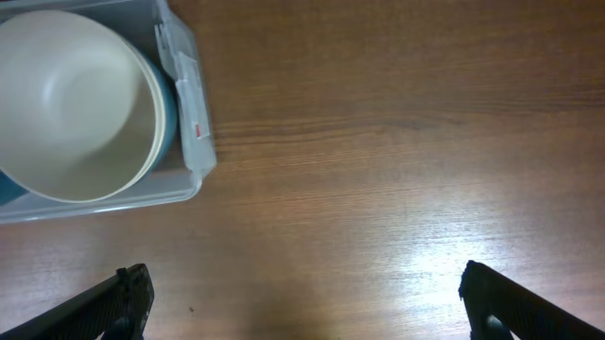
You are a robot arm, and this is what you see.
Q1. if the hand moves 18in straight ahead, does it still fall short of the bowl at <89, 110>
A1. no

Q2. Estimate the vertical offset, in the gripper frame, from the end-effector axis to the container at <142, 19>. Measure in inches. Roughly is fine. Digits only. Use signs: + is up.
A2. +3

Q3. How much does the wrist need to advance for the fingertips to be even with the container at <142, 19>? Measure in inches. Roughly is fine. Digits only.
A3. 11

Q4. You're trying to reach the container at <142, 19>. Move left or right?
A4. left

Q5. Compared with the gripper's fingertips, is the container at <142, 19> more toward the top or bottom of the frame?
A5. top

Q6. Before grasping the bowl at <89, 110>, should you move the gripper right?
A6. no

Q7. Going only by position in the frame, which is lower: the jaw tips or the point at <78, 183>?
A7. the jaw tips

